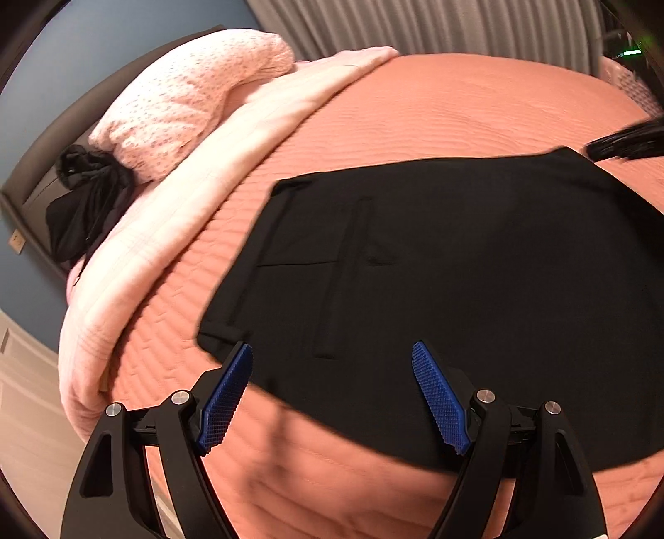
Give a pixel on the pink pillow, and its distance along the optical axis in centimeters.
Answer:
(186, 99), 42.5 centimeters

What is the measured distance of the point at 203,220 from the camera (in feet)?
1.001

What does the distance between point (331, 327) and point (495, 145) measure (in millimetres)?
268

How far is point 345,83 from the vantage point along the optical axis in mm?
516

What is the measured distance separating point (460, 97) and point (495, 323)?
0.428 metres

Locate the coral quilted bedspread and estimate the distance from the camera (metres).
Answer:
(456,111), 0.296 metres

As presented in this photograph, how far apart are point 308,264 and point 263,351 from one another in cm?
6.9

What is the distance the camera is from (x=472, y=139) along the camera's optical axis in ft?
0.786

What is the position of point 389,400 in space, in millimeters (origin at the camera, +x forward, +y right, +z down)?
(120, 28, 61)

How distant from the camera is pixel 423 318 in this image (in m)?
0.137

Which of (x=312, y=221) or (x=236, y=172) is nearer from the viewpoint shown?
(x=312, y=221)

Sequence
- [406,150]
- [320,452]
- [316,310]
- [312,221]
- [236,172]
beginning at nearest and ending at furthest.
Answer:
[320,452]
[316,310]
[312,221]
[406,150]
[236,172]

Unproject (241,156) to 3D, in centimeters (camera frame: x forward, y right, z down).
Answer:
(34.1, -14.0, -18.7)

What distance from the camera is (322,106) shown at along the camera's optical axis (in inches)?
18.52

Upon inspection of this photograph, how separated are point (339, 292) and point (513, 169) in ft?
0.612

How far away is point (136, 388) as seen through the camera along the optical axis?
0.630 ft

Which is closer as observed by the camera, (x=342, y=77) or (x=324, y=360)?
(x=324, y=360)

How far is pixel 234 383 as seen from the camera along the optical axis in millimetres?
91

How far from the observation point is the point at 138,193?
0.512 m

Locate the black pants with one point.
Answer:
(435, 290)
